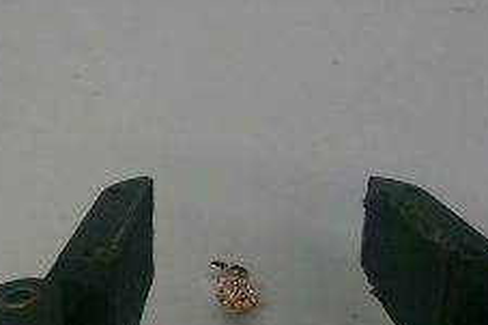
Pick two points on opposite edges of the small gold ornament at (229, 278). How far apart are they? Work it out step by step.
True span ≈ 2.0 cm
Edges: (221, 260), (244, 311)
Span in pixels = √((244 - 221)² + (311 - 260)²) = 56 px
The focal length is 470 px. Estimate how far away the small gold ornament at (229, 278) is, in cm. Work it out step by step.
Distance = focal length · true span / span in pixels = 470 · 2.0 / 56 = 16.8 cm
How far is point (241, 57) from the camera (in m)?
0.219
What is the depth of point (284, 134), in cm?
19.3
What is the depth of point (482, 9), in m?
0.207
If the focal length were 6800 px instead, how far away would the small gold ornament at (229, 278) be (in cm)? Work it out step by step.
Distance = focal length · true span / span in pixels = 6800 · 2.0 / 56 = 242.9 cm
